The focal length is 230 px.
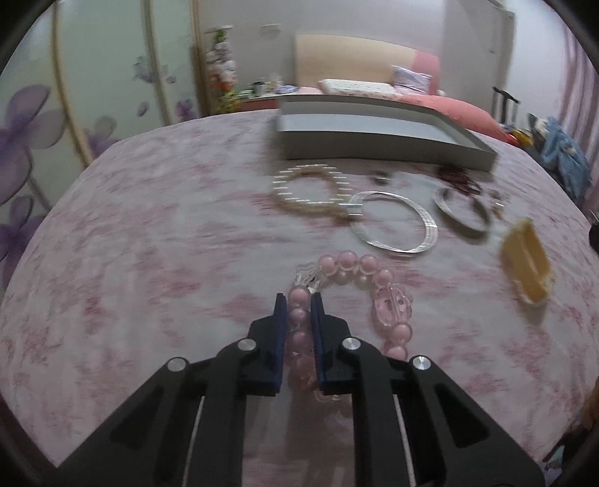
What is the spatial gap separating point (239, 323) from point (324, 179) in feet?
0.501

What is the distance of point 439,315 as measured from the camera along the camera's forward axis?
0.389ft

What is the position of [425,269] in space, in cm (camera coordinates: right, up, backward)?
(8.8, -1.7, -14.2)

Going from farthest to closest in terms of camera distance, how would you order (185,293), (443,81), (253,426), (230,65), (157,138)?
(443,81) → (230,65) → (157,138) → (185,293) → (253,426)

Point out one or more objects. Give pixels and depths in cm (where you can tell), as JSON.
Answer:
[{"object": "shallow grey rectangular tray", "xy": [374, 144], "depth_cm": 23.0}, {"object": "thin silver hoop bangle", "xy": [393, 225]}, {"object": "white pearl bracelet", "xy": [307, 193]}, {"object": "grey metal cuff", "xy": [462, 212], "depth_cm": 18.4}, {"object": "cream yellow watch", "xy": [528, 262]}, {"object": "floral pink cloth", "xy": [150, 262], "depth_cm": 14.9}]

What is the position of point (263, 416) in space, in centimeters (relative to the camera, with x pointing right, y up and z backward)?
(-1.7, -8.2, -8.7)

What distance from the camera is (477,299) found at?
12.2cm

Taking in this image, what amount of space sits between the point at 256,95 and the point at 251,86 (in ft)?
0.738

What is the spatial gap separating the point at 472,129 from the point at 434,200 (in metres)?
1.289

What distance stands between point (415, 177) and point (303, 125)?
182 millimetres

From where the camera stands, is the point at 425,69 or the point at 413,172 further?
the point at 425,69

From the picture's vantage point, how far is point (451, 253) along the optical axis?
0.150m

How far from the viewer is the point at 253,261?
15.0 centimetres

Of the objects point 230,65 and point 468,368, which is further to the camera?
point 230,65

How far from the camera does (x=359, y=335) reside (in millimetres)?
115

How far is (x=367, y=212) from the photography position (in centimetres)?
18.1

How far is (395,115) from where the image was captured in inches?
14.47

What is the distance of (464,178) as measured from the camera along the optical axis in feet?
0.731
